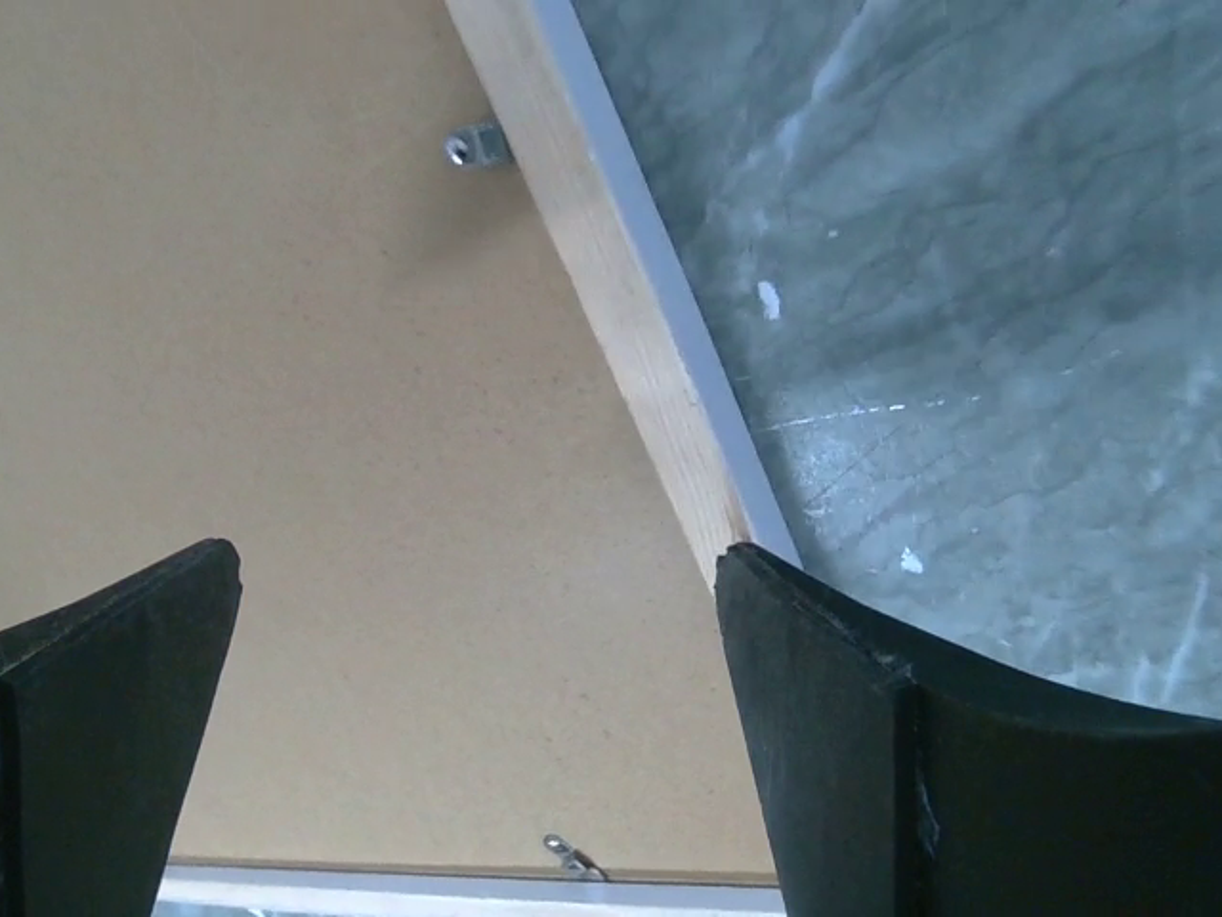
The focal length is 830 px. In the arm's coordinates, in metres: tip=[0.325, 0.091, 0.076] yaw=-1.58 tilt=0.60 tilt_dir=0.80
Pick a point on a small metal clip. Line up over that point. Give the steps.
Small metal clip: at (579, 868)
Spot straight below the gripper: (598, 431)
Gap right in the picture ≈ 0.002 m
Gap up in the picture ≈ -0.148 m
Picture right, in the arm's axes = (cos(yaw), sin(yaw)) = (cos(-1.58), sin(-1.58)) = (-0.009, -1.000)
Picture up, in the arm's axes = (-sin(yaw), cos(yaw)) = (1.000, -0.009)
Move = gap right × picture right + gap up × picture up = 0.002 × (-0.009, -1.000) + (-0.148) × (1.000, -0.009) = (-0.148, -0.001) m
Target = tip + move = (0.325, 0.091) + (-0.148, -0.001) = (0.177, 0.090) m
Distance to move = √((-0.148)² + (-0.001)²) = 0.148 m
Lined up already (within 0.02 m)? 0.148 ≥ 0.02, so no
